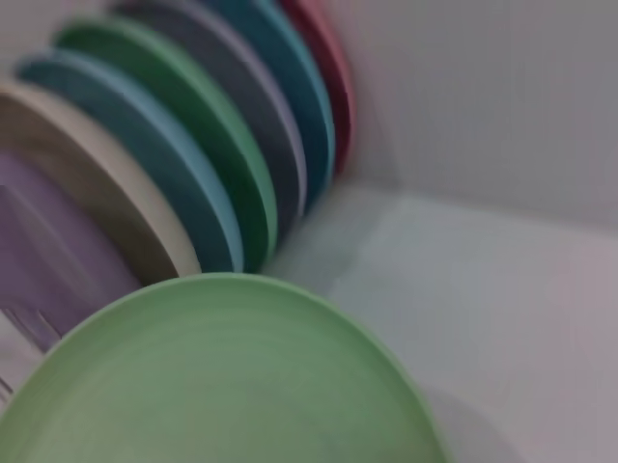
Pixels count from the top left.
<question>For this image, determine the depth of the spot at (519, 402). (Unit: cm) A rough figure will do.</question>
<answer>About 32 centimeters.</answer>
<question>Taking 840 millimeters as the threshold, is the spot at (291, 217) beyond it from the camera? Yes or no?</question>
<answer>No.</answer>
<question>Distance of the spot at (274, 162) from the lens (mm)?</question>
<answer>About 340 millimeters.</answer>
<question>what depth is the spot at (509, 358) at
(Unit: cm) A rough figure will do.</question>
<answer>About 34 centimeters.</answer>
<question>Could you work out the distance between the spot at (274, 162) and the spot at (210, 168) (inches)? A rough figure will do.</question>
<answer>About 2 inches.</answer>
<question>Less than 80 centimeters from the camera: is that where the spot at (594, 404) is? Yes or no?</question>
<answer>Yes.</answer>
